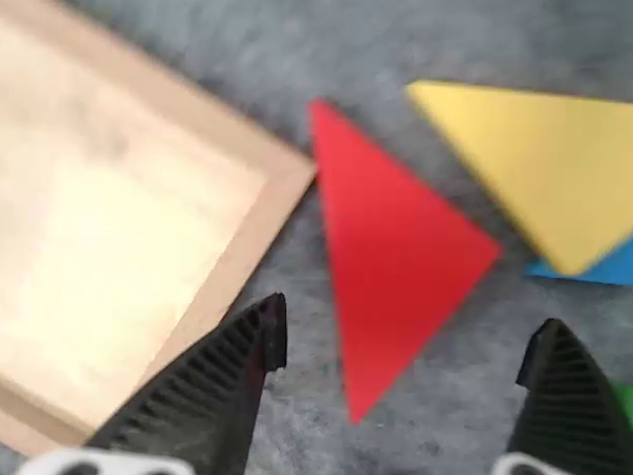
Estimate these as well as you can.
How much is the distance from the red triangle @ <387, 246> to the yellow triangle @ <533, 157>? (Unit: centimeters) ~4.7 cm.
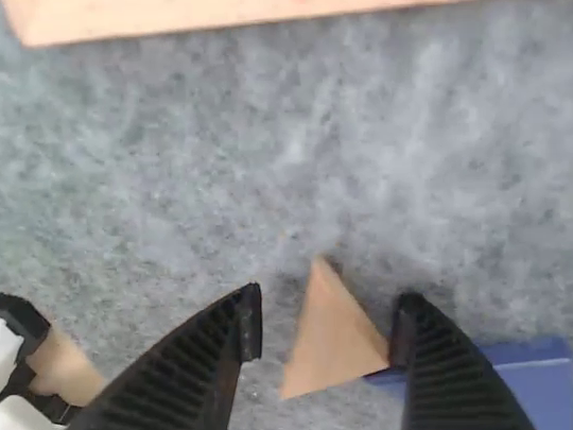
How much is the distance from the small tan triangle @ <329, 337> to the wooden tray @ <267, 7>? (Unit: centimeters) ~7.8 cm.
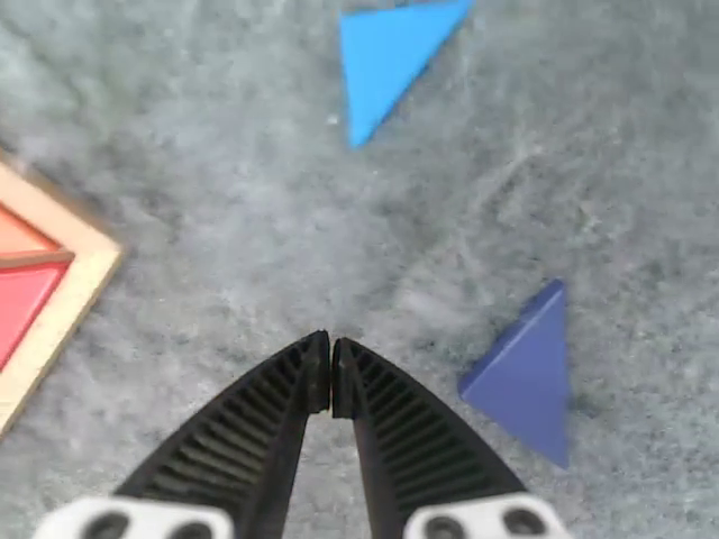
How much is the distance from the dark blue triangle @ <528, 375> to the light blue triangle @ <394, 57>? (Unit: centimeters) ~10.5 cm.
